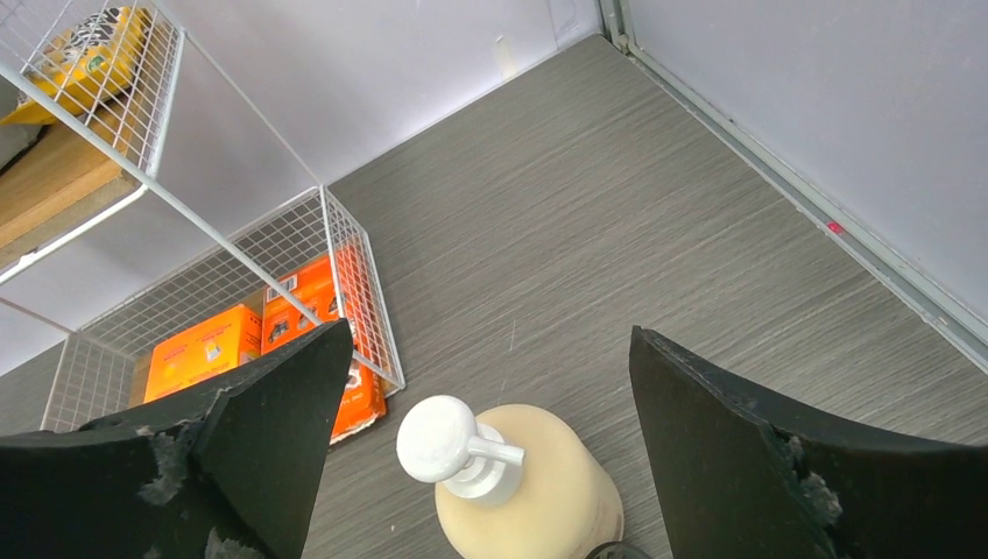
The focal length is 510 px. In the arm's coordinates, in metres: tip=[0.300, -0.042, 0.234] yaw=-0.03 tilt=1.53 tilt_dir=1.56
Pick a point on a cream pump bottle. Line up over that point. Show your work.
Cream pump bottle: pixel (529, 495)
Where the gripper would land: (583, 452)
Gap right in the image ≈ -0.020 m
Gap up in the image ≈ -0.022 m
Image right, in the arm's axes = (cos(yaw), sin(yaw)) = (cos(-0.03), sin(-0.03)) = (1.000, -0.030)
Image up, in the arm's axes = (-sin(yaw), cos(yaw)) = (0.030, 1.000)
Move = gap right × image right + gap up × image up = -0.020 × (1.000, -0.030) + (-0.022) × (0.030, 1.000) = (-0.021, -0.021) m
New position = tip + move = (0.300, -0.042) + (-0.021, -0.021) = (0.279, -0.063) m
Distance to move = √((-0.021)² + (-0.021)²) = 0.030 m
Already lined up (within 0.02 m)? 0.030 ≥ 0.02, so no
